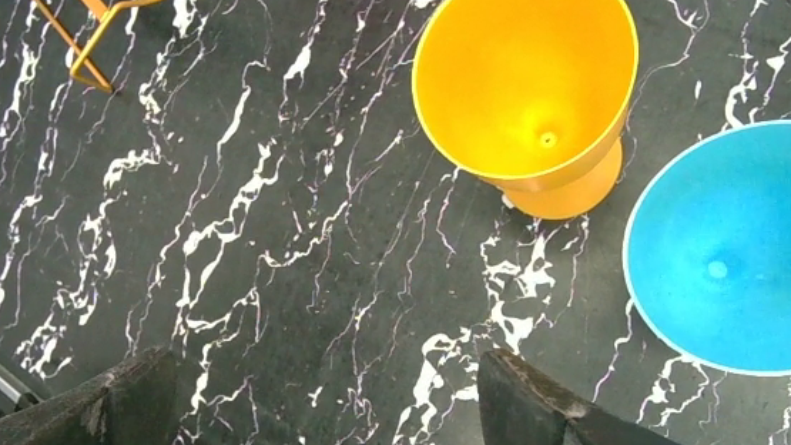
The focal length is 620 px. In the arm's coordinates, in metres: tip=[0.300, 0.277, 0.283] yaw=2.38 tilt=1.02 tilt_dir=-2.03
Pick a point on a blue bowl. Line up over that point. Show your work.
Blue bowl: pixel (780, 238)
Going straight down, the gripper lands at: (522, 344)
Error right in the picture ≈ 0.126 m
Error up in the picture ≈ 0.047 m
Picture right, in the arm's axes = (cos(yaw), sin(yaw)) = (cos(2.38), sin(2.38)) = (-0.724, 0.690)
Picture up, in the arm's axes = (-sin(yaw), cos(yaw)) = (-0.690, -0.724)
Move = error right · picture right + error up · picture up = 0.126 · (-0.724, 0.690) + 0.047 · (-0.690, -0.724) = (-0.124, 0.053) m
Goal = tip + move = (0.300, 0.277) + (-0.124, 0.053) = (0.176, 0.330) m
Length of the move = √((-0.124)² + 0.053²) = 0.135 m
Lined up before moving (within 0.02 m)? 0.135 ≥ 0.02, so no
